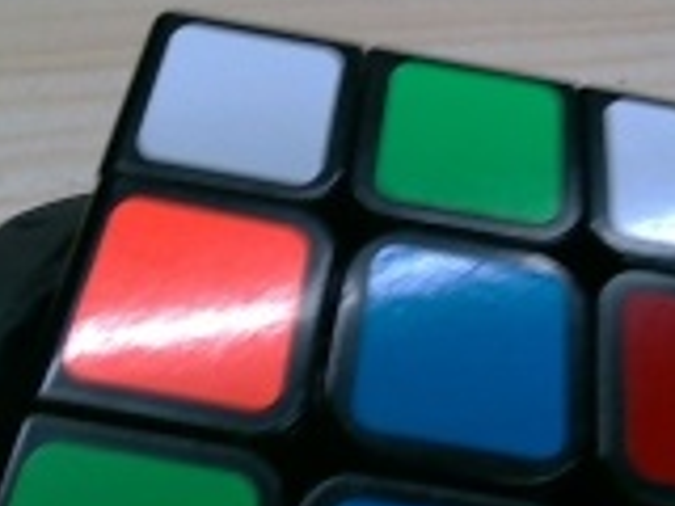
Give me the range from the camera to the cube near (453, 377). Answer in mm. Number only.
67
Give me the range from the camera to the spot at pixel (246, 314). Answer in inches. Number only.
2.7
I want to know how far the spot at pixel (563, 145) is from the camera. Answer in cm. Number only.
7.8
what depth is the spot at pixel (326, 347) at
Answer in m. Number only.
0.067
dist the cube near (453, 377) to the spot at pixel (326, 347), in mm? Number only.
9
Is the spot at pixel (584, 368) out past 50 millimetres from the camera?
yes
